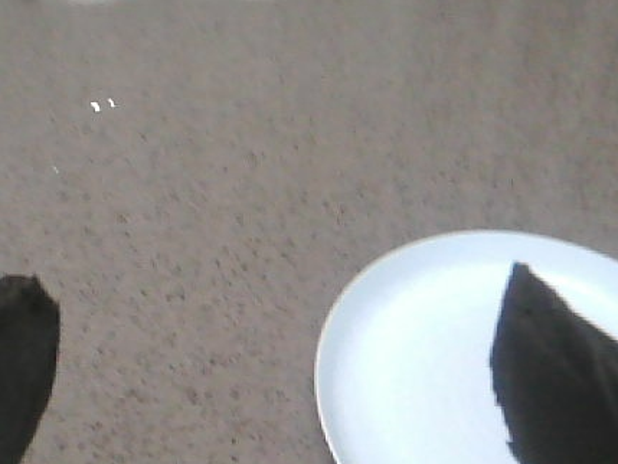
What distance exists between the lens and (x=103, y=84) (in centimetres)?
53.0

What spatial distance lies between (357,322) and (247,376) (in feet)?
0.197

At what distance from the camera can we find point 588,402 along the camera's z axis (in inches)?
3.46

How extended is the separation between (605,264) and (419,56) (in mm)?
247

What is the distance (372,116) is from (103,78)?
21.2cm

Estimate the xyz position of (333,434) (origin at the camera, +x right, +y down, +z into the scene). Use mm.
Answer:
(10, 85, 308)

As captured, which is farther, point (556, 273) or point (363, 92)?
point (363, 92)

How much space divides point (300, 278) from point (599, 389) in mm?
305

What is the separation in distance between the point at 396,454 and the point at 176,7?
455mm

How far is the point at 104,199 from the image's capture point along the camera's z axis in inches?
17.07

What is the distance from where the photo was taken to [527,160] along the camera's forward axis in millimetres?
457

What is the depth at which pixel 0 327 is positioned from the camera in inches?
3.64

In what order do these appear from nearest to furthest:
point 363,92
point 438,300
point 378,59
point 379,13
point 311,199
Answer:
point 438,300
point 311,199
point 363,92
point 378,59
point 379,13

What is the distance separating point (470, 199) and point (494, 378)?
32.7cm

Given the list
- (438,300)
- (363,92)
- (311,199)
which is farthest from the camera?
(363,92)

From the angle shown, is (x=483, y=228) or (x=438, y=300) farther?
(x=483, y=228)

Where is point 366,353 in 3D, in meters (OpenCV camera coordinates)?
(0.028, 0.058, 0.350)

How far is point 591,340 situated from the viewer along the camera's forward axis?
3.50 inches

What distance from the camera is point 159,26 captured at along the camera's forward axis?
1.959 ft

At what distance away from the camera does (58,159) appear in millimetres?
463

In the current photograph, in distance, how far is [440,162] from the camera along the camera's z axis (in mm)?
457

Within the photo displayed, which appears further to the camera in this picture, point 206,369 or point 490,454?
point 206,369

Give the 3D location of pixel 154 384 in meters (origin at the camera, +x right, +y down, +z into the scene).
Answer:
(-0.073, 0.072, 0.341)
